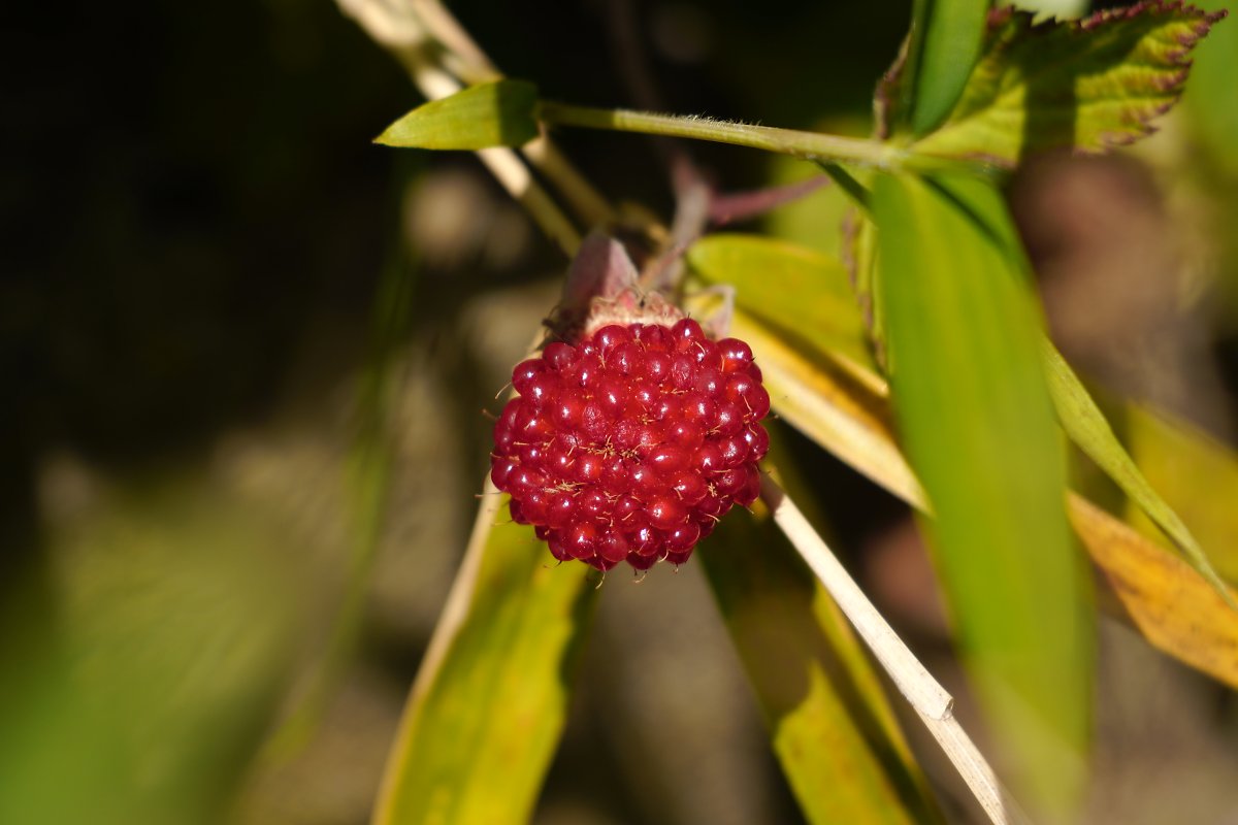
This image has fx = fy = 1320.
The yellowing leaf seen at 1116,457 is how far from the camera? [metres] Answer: The yellowing leaf seen at 1116,457 is at a depth of 0.064 m.
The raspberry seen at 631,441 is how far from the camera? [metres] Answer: The raspberry seen at 631,441 is at a depth of 0.069 m.
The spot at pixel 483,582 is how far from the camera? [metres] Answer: The spot at pixel 483,582 is at a depth of 0.087 m.
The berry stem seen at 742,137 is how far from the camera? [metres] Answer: The berry stem seen at 742,137 is at a depth of 0.064 m.
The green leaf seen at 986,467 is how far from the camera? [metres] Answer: The green leaf seen at 986,467 is at a depth of 0.061 m.
